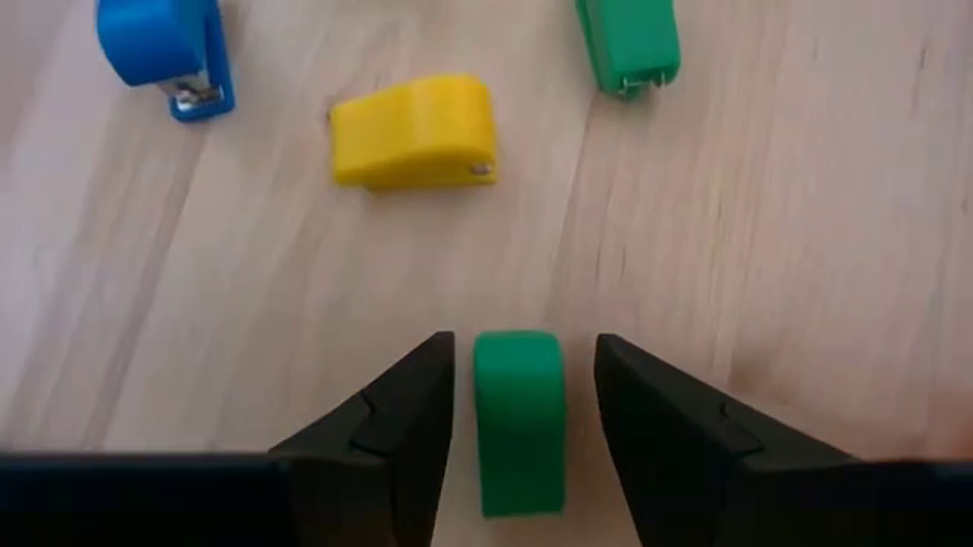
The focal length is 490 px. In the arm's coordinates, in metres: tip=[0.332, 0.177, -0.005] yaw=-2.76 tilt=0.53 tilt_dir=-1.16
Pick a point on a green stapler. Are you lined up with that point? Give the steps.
Green stapler: pixel (519, 418)
Where the gripper would land: (531, 356)
Error right in the picture ~ -0.004 m
Error up in the picture ~ -0.012 m
Picture right, in the arm's axes = (cos(yaw), sin(yaw)) = (cos(-2.76), sin(-2.76)) = (-0.928, -0.372)
Picture up, in the arm's axes = (-sin(yaw), cos(yaw)) = (0.372, -0.928)
Move = error right * picture right + error up * picture up = -0.004 * (-0.928, -0.372) + (-0.012) * (0.372, -0.928) = (-0.001, 0.013) m
Target = tip + move = (0.332, 0.177) + (-0.001, 0.013) = (0.331, 0.190) m
Length of the move = sqrt((-0.001)**2 + 0.013**2) = 0.013 m
Lined up (within 0.02 m)? 0.013 < 0.02, so yes
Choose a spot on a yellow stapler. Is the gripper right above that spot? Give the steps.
Yellow stapler: pixel (414, 132)
Where the gripper would land: (531, 356)
Error right in the picture ~ -0.025 m
Error up in the picture ~ 0.046 m
Picture right, in the arm's axes = (cos(yaw), sin(yaw)) = (cos(-2.76), sin(-2.76)) = (-0.928, -0.372)
Picture up, in the arm's axes = (-sin(yaw), cos(yaw)) = (0.372, -0.928)
Move = error right * picture right + error up * picture up = -0.025 * (-0.928, -0.372) + 0.046 * (0.372, -0.928) = (0.040, -0.033) m
Target = tip + move = (0.332, 0.177) + (0.040, -0.033) = (0.372, 0.144) m
Length of the move = sqrt(0.040**2 + (-0.033)**2) = 0.052 m
Lined up (within 0.02 m)? 0.052 >= 0.02, so no
